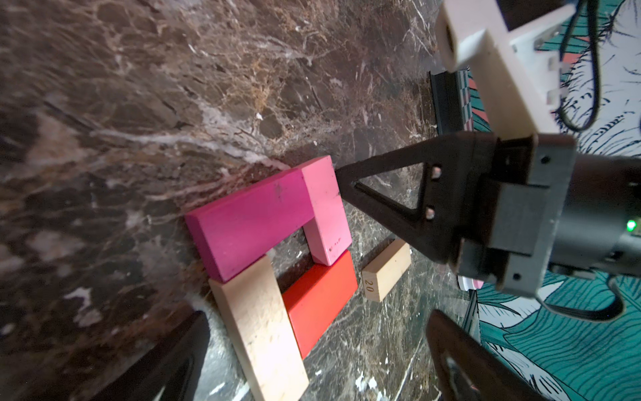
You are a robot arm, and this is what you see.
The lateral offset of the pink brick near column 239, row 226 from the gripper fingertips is 33 millimetres left.
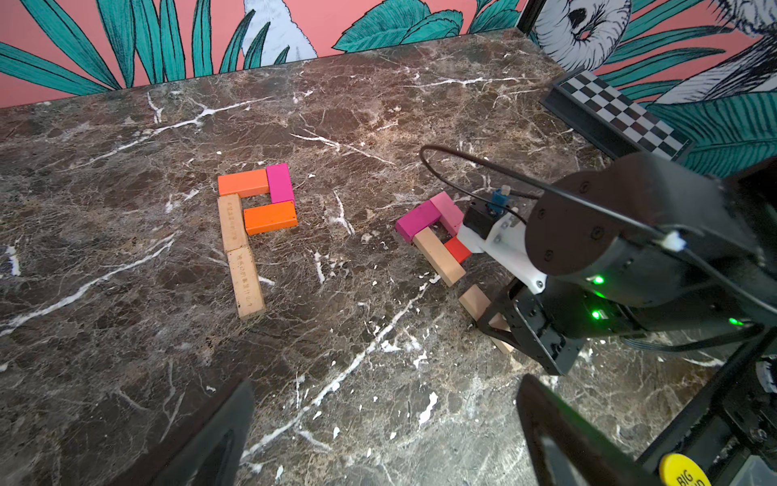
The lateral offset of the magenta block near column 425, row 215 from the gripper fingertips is 59 millimetres right.
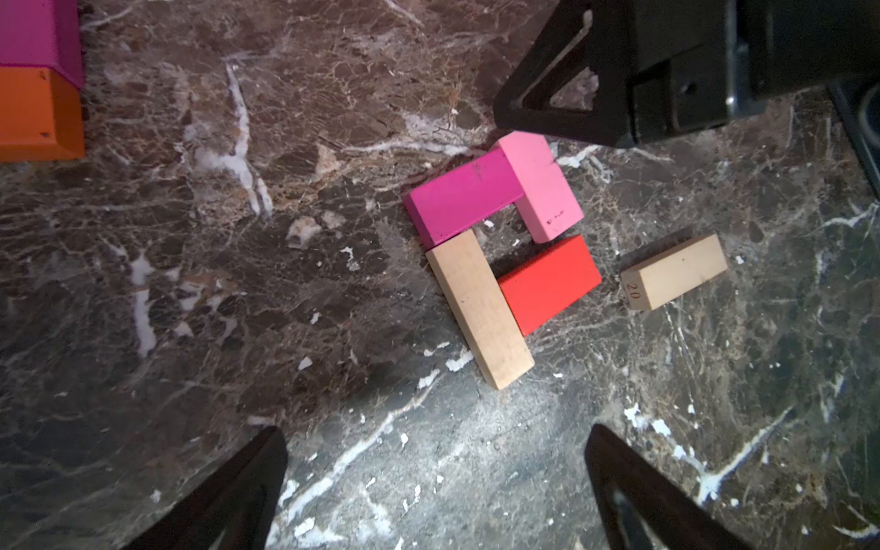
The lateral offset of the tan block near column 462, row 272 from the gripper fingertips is 15 millimetres right.
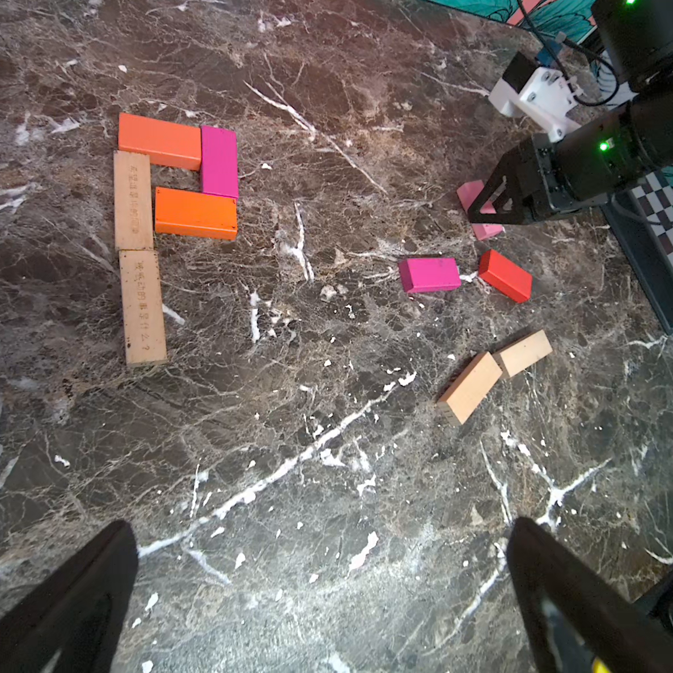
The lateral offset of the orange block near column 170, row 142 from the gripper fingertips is 116 millimetres left.
